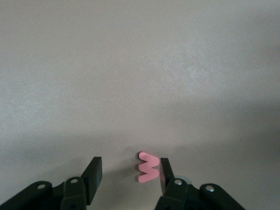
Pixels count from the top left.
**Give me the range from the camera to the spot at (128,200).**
0.204 metres

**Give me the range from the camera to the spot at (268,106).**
0.216 metres

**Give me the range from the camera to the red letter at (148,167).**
0.198 metres

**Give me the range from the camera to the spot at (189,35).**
0.210 metres

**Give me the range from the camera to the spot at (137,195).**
0.204 metres

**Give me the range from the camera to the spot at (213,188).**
0.104 metres

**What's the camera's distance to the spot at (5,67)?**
0.195 metres

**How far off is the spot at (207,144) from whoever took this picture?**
0.210 metres

